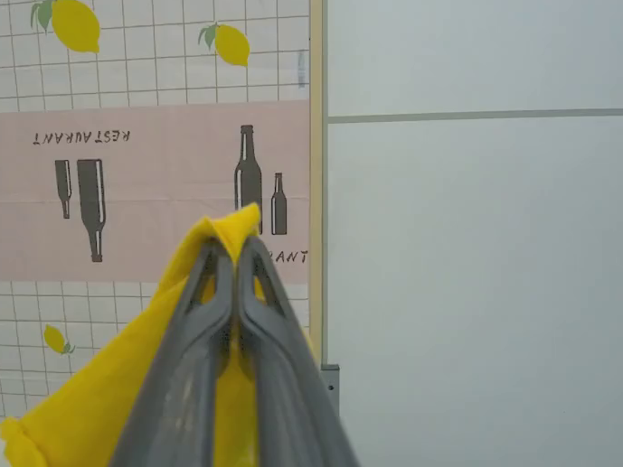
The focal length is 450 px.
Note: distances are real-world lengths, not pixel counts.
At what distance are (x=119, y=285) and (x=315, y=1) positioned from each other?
0.557 m

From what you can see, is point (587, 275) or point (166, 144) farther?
point (587, 275)

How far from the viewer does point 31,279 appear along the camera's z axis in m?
0.719

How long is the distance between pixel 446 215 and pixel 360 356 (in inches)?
13.07

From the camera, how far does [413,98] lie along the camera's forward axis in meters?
0.871

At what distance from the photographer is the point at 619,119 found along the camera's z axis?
908mm

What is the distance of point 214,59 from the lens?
0.663 m

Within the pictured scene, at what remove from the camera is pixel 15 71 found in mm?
640

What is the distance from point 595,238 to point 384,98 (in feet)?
1.566

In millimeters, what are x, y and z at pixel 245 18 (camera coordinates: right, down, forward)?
(-96, -326, 653)

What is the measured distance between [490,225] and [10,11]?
938mm

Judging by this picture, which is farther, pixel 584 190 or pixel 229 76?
pixel 584 190

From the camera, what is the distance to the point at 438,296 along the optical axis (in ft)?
3.139

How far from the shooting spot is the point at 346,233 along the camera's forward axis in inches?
36.10

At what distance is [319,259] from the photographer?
0.743 metres

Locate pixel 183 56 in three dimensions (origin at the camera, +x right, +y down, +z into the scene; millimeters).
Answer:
(-195, -276, 658)

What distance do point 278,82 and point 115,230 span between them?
0.363 m

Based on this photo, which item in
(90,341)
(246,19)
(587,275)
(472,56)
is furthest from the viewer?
(587,275)

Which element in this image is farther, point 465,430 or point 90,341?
point 465,430

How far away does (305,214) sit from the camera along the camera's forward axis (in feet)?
2.386

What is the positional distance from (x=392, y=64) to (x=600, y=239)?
20.22 inches

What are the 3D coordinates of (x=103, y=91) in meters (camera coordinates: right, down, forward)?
(-0.330, -0.228, 0.659)

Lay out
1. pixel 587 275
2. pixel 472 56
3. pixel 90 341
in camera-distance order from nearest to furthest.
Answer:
1. pixel 90 341
2. pixel 472 56
3. pixel 587 275
